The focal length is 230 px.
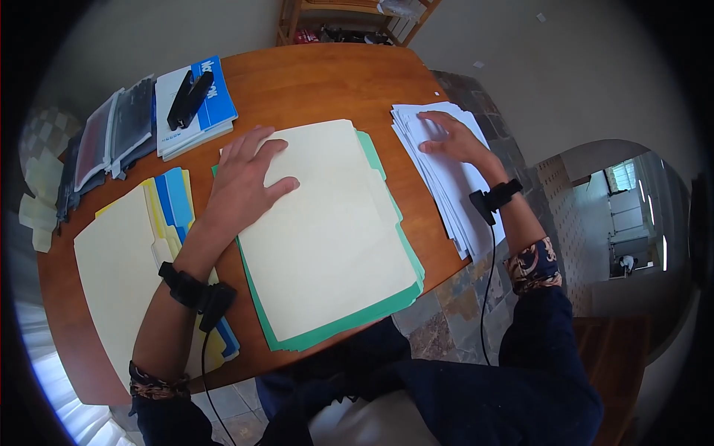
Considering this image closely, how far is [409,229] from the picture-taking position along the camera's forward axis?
375 mm

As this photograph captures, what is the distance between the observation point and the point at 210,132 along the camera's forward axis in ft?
0.92

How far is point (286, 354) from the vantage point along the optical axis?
10.77 inches

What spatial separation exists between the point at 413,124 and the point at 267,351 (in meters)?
0.48

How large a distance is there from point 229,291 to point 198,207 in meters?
0.13

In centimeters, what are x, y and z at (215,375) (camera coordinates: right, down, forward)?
(-20.4, 20.6, 22.9)

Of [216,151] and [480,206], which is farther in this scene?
[480,206]

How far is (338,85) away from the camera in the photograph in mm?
395

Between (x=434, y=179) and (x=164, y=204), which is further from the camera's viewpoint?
(x=434, y=179)

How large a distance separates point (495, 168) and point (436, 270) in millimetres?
208

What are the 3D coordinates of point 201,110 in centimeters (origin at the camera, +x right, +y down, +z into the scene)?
(-25.9, -20.1, 27.1)

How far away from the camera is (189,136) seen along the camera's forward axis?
0.868ft

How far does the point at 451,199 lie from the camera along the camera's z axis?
41.0 centimetres

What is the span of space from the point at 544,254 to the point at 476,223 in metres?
0.17

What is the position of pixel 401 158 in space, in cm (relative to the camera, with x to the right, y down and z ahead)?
(8.1, -13.5, 40.1)

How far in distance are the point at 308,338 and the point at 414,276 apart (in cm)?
18.3

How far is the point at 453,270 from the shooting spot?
39.4cm

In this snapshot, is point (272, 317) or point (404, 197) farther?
point (404, 197)

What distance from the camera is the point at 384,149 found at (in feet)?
1.29

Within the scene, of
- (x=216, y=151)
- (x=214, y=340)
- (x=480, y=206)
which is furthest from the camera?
(x=480, y=206)

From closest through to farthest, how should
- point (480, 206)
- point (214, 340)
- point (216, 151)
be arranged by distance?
point (214, 340)
point (216, 151)
point (480, 206)

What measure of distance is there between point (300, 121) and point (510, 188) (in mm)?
376

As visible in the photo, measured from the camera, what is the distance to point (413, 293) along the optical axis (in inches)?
13.19
